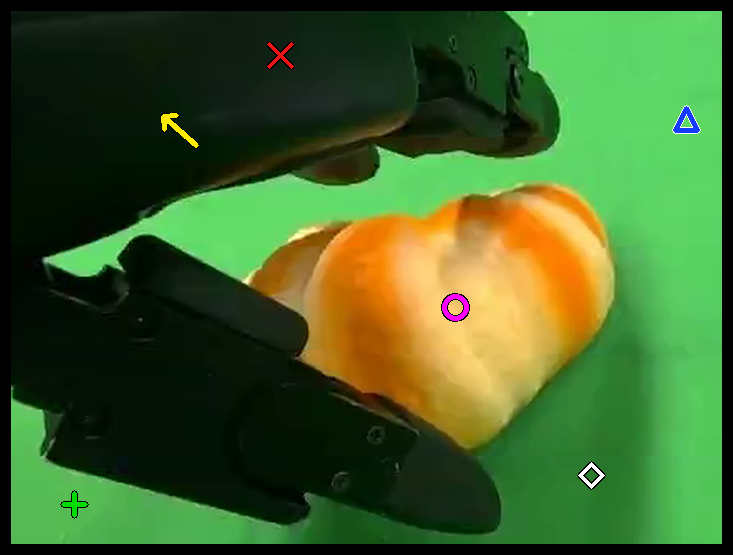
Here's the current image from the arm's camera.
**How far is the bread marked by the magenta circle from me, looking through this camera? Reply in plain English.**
The distance from the camera to the bread marked by the magenta circle is 14 cm.

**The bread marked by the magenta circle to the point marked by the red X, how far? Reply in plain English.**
The vector from the bread marked by the magenta circle to the point marked by the red X has a length of 8 cm.

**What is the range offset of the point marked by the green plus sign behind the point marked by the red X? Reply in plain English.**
How much farther the point marked by the green plus sign is than the point marked by the red X from the camera: 13 cm.

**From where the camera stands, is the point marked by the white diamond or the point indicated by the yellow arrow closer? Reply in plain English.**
In the depth comparison of the point marked by the white diamond and the point indicated by the yellow arrow, the closer one is the point indicated by the yellow arrow.

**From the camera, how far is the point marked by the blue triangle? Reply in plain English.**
The image puts the point marked by the blue triangle at a depth of 24 cm.

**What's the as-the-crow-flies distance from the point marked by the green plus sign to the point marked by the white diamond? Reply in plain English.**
The 3D distance between the point marked by the green plus sign and the point marked by the white diamond comes to 16 cm.

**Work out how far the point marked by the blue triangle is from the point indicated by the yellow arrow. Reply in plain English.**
Straight-line distance, the point marked by the blue triangle to the point indicated by the yellow arrow: 23 cm.

